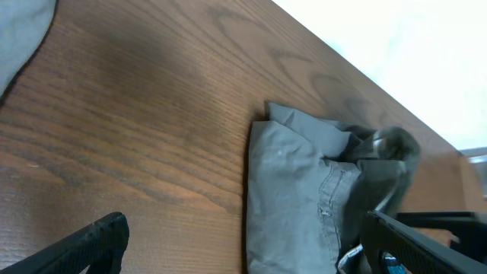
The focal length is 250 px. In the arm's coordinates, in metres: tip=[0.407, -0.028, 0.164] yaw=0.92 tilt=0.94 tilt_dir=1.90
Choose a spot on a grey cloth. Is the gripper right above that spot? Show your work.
Grey cloth: pixel (332, 167)
Going straight down, the gripper lands at: (130, 213)
Offset right in the image ≈ 0.282 m
Offset up in the image ≈ 0.069 m
Image right, in the arm's axes = (cos(yaw), sin(yaw)) = (cos(0.92), sin(0.92)) = (0.606, 0.796)
Image up, in the arm's axes = (-sin(yaw), cos(yaw)) = (-0.796, 0.606)
Move = offset right × image right + offset up × image up = 0.282 × (0.606, 0.796) + 0.069 × (-0.796, 0.606) = (0.116, 0.266) m
New position = tip + move = (0.407, -0.028) + (0.116, 0.266) = (0.523, 0.238) m
Distance to move = √(0.116² + 0.266²) = 0.290 m
Lined up (within 0.02 m)? 0.290 ≥ 0.02, so no
